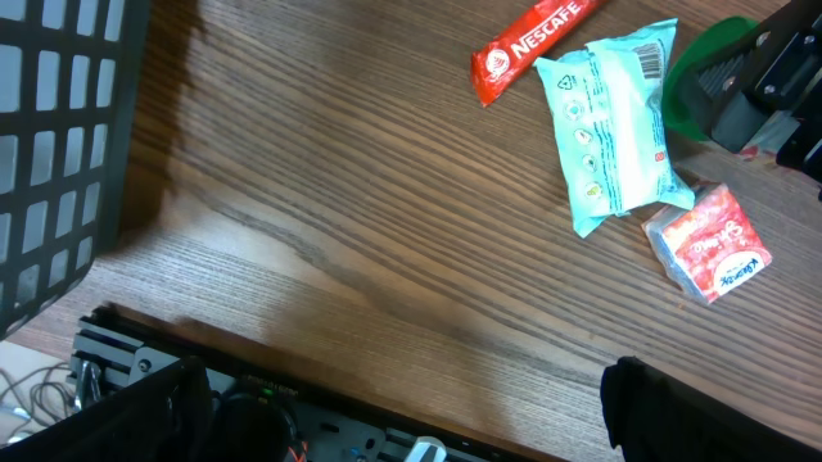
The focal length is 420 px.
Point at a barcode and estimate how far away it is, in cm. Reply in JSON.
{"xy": [649, 53], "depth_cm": 24.4}
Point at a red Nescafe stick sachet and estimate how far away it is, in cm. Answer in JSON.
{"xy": [509, 55], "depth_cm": 26.5}
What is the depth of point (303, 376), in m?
0.344
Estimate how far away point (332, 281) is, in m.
0.320
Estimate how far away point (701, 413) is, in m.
0.068
